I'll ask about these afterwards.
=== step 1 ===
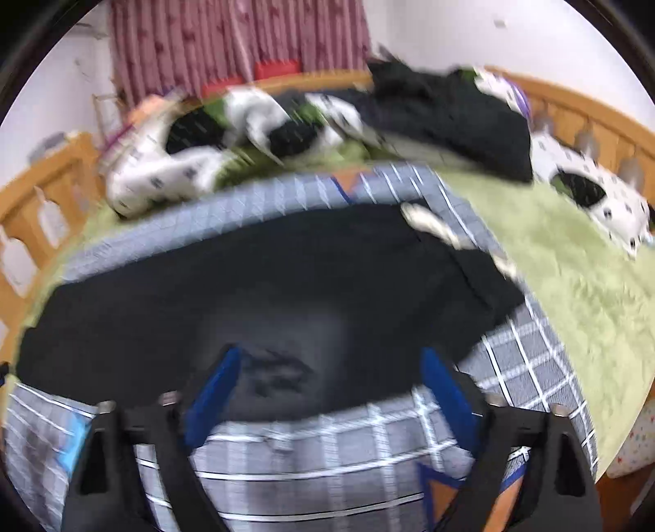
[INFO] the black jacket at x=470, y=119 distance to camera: 47.6 cm.
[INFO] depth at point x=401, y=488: 14.3 cm.
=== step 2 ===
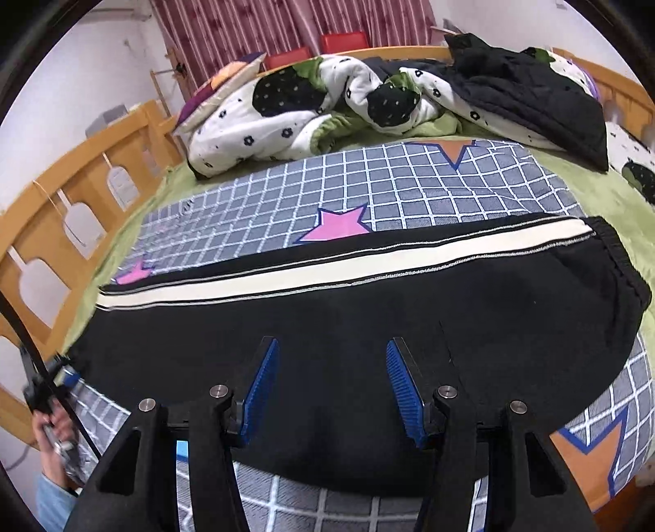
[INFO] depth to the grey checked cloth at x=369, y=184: 42.3 cm.
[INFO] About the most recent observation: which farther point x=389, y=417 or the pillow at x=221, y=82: The pillow at x=221, y=82.
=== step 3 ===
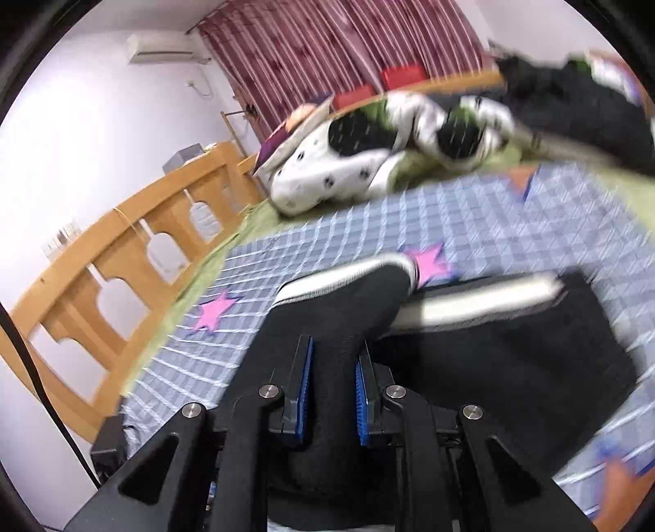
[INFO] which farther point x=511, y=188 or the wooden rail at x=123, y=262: The wooden rail at x=123, y=262.
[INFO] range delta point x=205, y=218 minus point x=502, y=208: 56.4 cm.
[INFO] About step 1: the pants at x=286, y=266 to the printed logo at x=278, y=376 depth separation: 12.4 cm.
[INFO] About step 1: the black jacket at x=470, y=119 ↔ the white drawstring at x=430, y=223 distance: 41.3 cm.
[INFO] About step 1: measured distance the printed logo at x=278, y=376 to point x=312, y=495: 11.2 cm.
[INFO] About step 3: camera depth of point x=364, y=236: 51.9 cm.
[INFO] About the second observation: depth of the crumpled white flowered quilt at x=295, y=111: 50.0 cm.
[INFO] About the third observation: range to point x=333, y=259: 50.4 cm.
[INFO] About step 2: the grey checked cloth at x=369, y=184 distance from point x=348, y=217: 9.9 cm.
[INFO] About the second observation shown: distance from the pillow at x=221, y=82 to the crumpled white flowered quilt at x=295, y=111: 27.9 cm.
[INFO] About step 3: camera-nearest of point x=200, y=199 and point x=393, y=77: Point x=200, y=199.
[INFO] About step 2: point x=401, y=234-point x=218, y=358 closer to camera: Point x=218, y=358.
